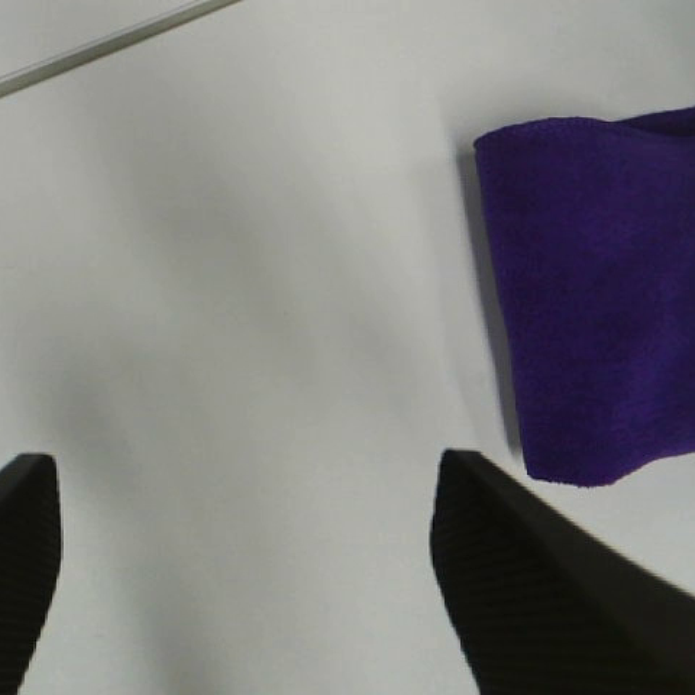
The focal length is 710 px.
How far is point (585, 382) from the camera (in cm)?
26.6
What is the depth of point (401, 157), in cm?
27.5
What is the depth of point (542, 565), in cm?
8.4
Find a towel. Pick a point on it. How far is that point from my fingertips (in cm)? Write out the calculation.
Where the fingertips would meet: at (245, 503), depth ≈ 12.1 cm
Towel: at (595, 290), depth ≈ 26.6 cm
Forward = object depth - fingertip depth = 26.6 - 12.1 = 14.5 cm
Right of the fingertips ≈ 12.9 cm
Down from the fingertips ≈ -4.1 cm
Straight-line distance = sqrt(forward^2 + right^2 + down^2) = sqrt(14.5^2 + 12.9^2 + (-4.1)^2) = 19.8 cm
